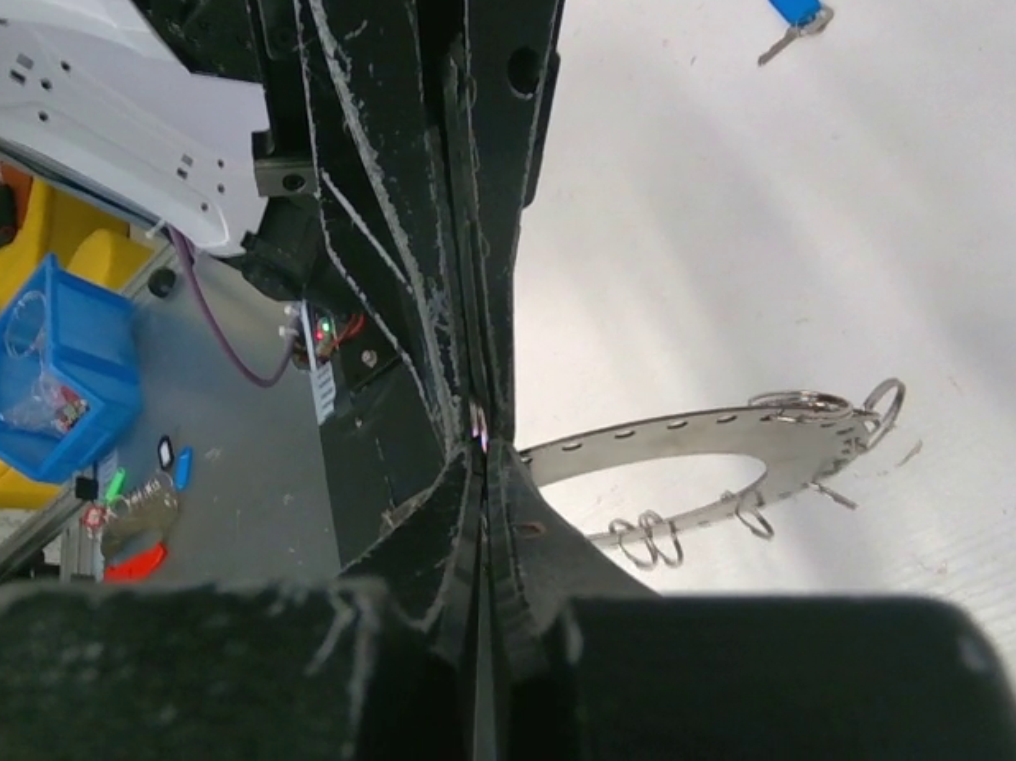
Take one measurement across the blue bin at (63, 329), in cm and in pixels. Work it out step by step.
Real size ≈ 24.0 cm
Edges: (7, 462), (113, 293)
Apparent size = √((113 − 7)² + (462 − 293)²) = 199 px
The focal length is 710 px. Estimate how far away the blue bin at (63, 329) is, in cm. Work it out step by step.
Depth = focal length × real size ÷ apparent size = 710 × 24.0 ÷ 199 = 85.6 cm
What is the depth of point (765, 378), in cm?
40.8
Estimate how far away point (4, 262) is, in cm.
277.0
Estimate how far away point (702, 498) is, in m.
0.407
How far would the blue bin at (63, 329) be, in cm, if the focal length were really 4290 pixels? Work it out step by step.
Depth = focal length × real size ÷ apparent size = 4290 × 24.0 ÷ 199 = 517.4 cm
